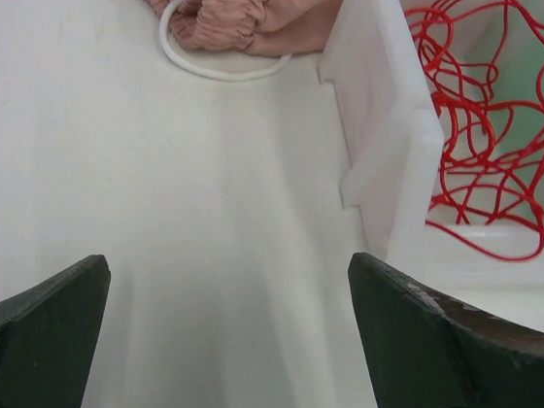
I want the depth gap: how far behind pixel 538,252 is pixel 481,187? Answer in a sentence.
The difference in camera distance, pixel 481,187 minus pixel 538,252, is 5.5 cm.

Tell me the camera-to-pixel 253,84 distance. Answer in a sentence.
Pixel 253,84 is at a depth of 26.3 cm.

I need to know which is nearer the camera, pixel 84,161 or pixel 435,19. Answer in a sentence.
Between pixel 84,161 and pixel 435,19, the one that comes first in depth is pixel 84,161.

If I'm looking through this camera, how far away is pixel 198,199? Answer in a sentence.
The depth of pixel 198,199 is 21.7 cm.

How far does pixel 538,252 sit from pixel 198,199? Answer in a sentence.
Pixel 538,252 lies at a distance from pixel 198,199 of about 15.8 cm.

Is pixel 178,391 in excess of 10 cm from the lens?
yes

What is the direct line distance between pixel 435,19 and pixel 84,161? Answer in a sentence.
The segment joining pixel 435,19 and pixel 84,161 has a length of 22.2 cm.

